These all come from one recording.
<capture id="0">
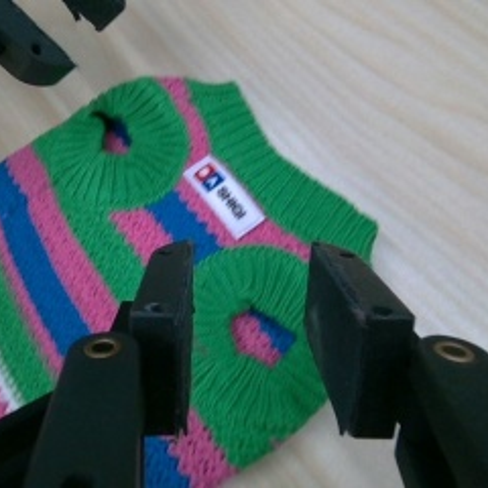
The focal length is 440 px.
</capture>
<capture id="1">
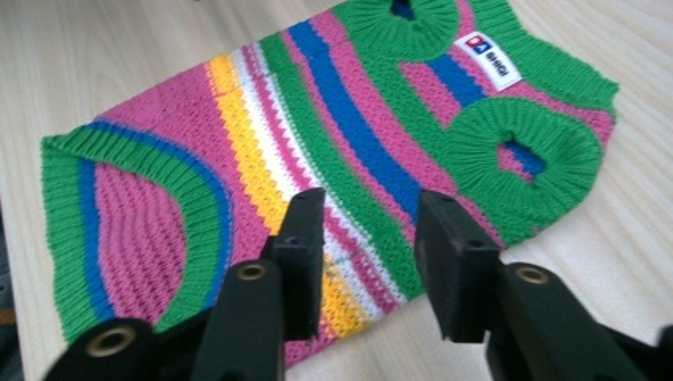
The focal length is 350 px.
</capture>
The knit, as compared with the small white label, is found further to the left in the image.
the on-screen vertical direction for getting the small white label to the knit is down
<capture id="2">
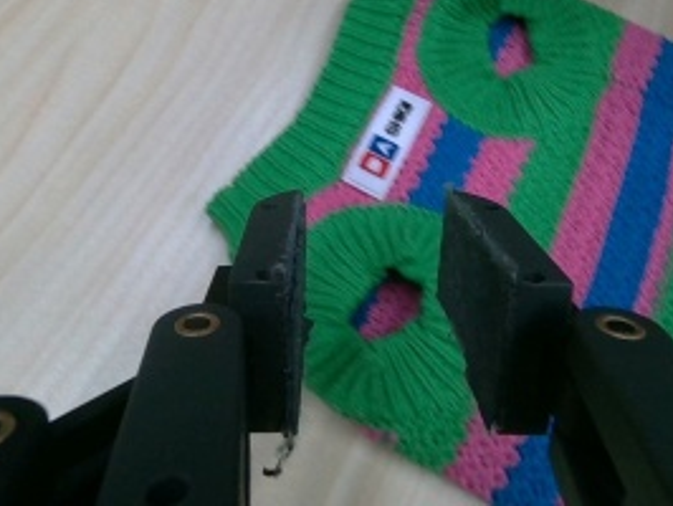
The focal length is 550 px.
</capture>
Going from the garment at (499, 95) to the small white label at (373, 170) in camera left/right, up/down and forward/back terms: 44 millimeters left, 26 millimeters down and 16 millimeters back.
